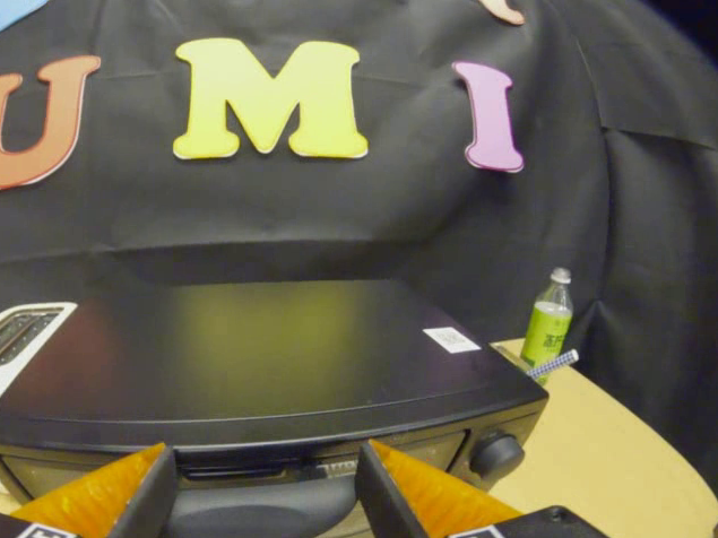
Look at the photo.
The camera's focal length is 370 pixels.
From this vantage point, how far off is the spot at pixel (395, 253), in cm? 71.2cm
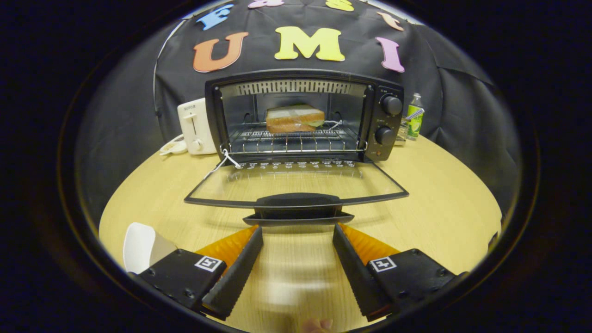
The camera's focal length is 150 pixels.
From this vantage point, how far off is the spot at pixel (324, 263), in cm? 12.7cm
